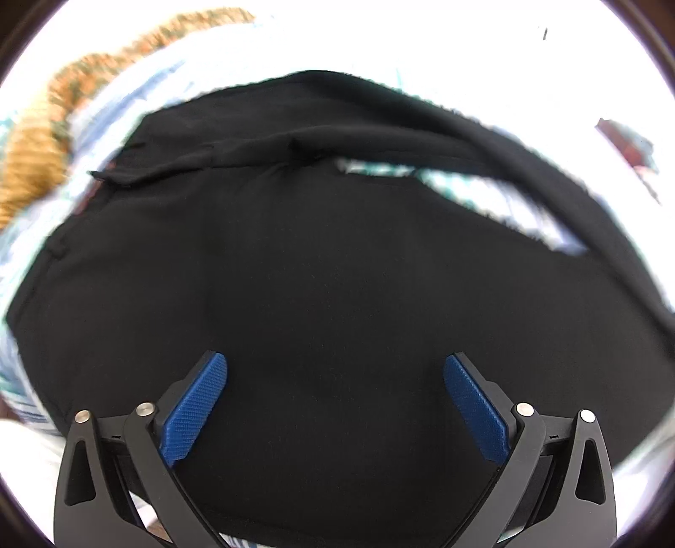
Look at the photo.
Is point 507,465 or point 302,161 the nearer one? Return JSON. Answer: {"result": "point 507,465"}
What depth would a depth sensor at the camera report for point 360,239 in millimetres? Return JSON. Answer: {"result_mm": 145}
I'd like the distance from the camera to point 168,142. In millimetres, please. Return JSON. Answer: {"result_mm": 207}
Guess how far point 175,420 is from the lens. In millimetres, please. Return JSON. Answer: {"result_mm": 62}
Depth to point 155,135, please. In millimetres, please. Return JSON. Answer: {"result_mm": 218}
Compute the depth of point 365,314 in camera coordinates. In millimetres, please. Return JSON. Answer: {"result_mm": 125}
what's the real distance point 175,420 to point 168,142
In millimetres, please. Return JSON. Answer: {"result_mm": 270}
